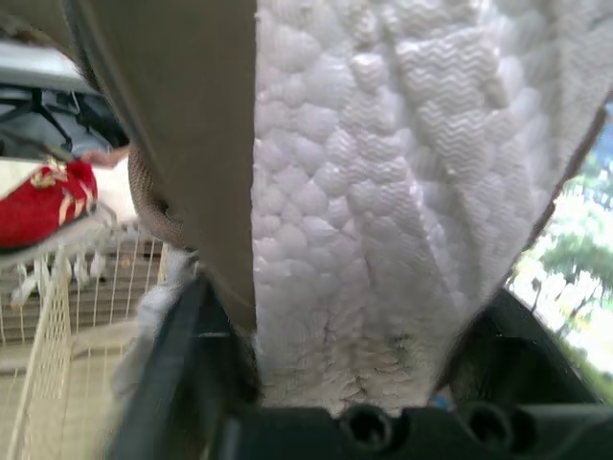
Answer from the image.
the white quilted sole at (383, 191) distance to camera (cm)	6.5
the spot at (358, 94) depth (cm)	6.2
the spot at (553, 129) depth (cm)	6.5
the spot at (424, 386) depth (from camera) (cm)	7.4
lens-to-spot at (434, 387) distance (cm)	7.5
